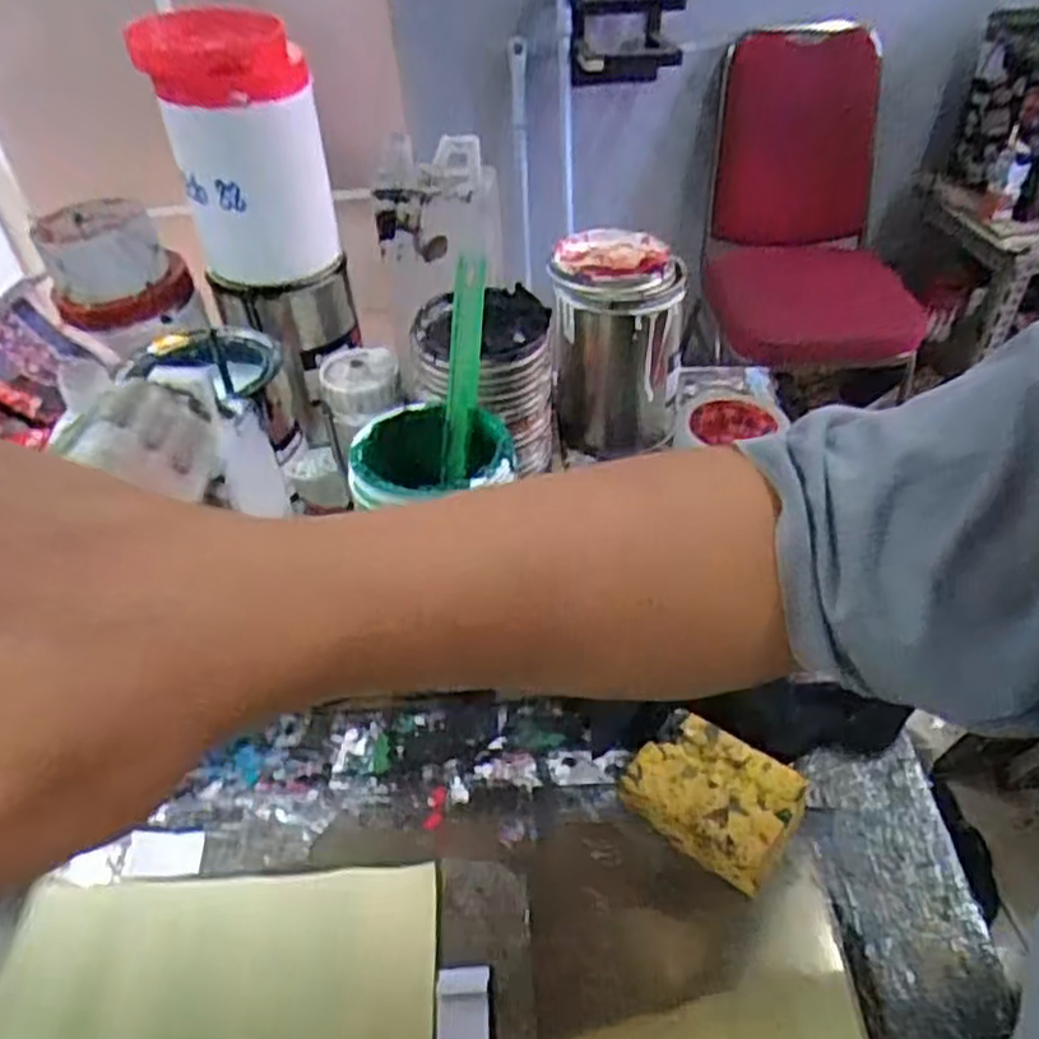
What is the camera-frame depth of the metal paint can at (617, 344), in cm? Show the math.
Edge pixels: (614, 228), (624, 457)
Actual size across the line of sight ≈ 20.1 cm
Size in the image = √((624 − 614)² + (457 − 228)²) = 229 px
Focal length ≈ 840 px
Depth = focal length × actual size / size in the image = 840 × 20.1 / 229 = 73.7 cm
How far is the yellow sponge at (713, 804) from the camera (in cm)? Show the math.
Edge pixels: (638, 751), (784, 848)
Actual size across the line of sight ≈ 10.3 cm
Size in the image = √((784 − 638)² + (848 − 751)²) = 175 px
Depth = focal length × actual size / size in the image = 840 × 10.3 / 175 = 49.4 cm
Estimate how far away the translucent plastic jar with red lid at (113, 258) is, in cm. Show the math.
Edge pixels: (84, 201), (128, 329)
Actual size across the line of sight ≈ 10.3 cm
Size in the image = √((128 − 84)² + (329 − 201)²) = 135 px
Depth = focal length × actual size / size in the image = 840 × 10.3 / 135 = 64.1 cm
